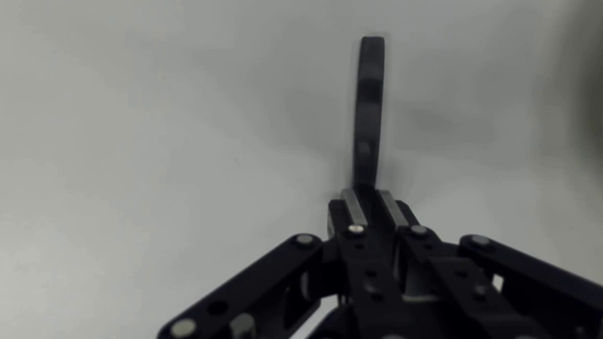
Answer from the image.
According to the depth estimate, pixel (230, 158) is 0.168m from the camera.
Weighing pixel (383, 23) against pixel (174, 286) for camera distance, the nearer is pixel (383, 23).
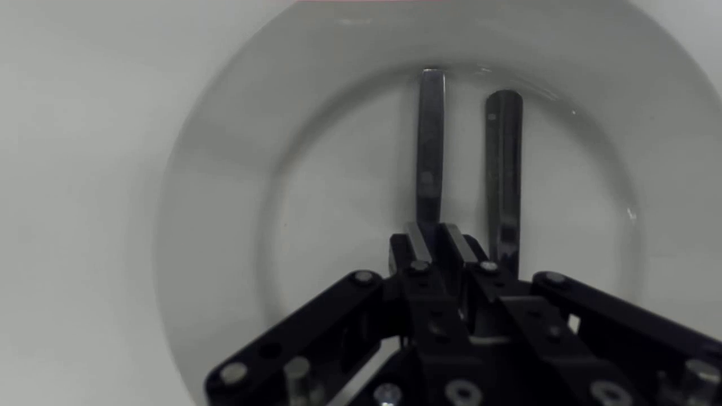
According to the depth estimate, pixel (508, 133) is 0.179m from the camera.
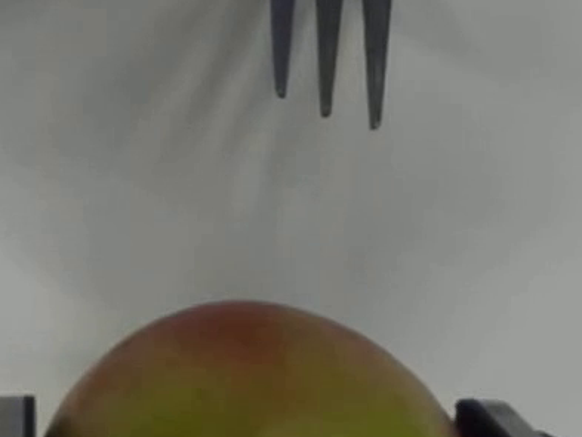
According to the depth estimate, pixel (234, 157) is 0.200m from the camera.
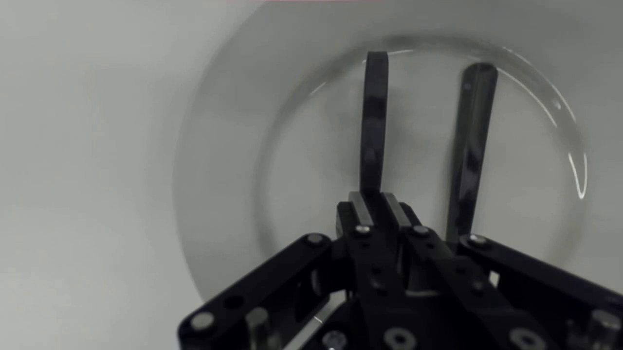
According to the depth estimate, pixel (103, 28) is 0.188m from the camera.
